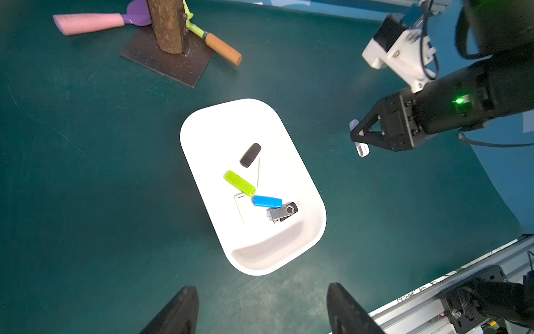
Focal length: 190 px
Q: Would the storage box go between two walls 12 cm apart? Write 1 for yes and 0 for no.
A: 0
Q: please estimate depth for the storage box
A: 25.7 cm
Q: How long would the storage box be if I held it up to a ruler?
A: 23.5 cm
